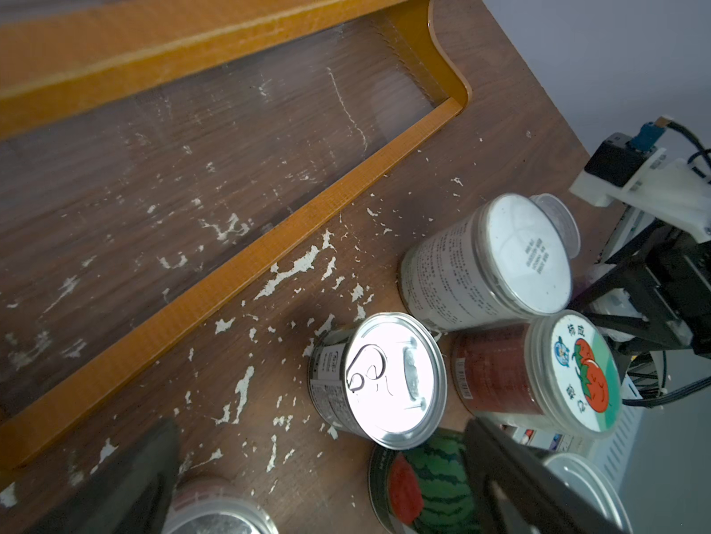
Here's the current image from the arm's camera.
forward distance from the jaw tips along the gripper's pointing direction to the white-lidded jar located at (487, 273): 11.3 cm.
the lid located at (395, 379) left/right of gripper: Right.
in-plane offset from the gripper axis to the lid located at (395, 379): Right 4.8 cm, then down 5.5 cm.
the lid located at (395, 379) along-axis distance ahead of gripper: 7.2 cm.
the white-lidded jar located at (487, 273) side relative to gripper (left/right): Right.
